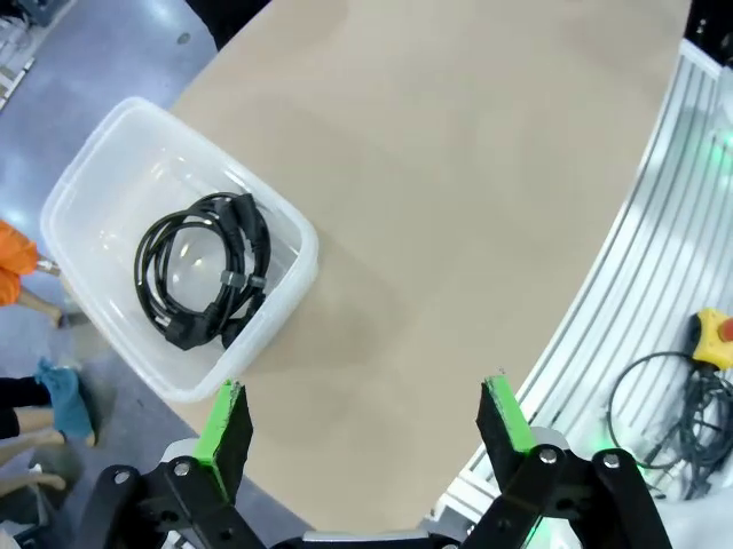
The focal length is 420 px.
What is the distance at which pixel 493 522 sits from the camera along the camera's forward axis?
0.236 ft

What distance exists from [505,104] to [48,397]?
1.825 m

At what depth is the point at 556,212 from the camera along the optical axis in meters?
0.440

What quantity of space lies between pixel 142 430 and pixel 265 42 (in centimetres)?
141.1

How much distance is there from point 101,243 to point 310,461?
15.42 inches

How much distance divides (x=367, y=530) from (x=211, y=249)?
1.217 ft

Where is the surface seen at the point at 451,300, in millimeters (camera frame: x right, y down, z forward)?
(93, 19, 437)

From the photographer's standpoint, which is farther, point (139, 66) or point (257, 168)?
point (139, 66)

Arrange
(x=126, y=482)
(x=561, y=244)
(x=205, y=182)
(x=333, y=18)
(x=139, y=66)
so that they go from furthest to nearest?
(x=139, y=66) > (x=333, y=18) > (x=205, y=182) > (x=561, y=244) > (x=126, y=482)

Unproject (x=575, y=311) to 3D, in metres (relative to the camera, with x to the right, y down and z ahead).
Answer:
(0.312, 0.044, 0.560)

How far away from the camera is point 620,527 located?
2.60 inches

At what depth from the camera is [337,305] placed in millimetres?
451

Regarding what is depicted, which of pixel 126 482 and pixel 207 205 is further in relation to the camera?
pixel 207 205

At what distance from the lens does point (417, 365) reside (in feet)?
1.405

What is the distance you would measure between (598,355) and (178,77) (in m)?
1.977

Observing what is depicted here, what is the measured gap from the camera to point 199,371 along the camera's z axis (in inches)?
17.25

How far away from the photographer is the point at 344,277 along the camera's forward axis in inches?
17.94

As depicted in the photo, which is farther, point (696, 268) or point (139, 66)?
point (139, 66)

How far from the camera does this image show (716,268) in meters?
0.533

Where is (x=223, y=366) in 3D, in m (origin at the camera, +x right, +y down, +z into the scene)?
(-0.119, 0.072, 0.335)

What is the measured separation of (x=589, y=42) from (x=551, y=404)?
1.763 feet

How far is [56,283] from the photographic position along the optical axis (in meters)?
1.542

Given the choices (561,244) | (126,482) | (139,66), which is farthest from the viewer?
(139,66)
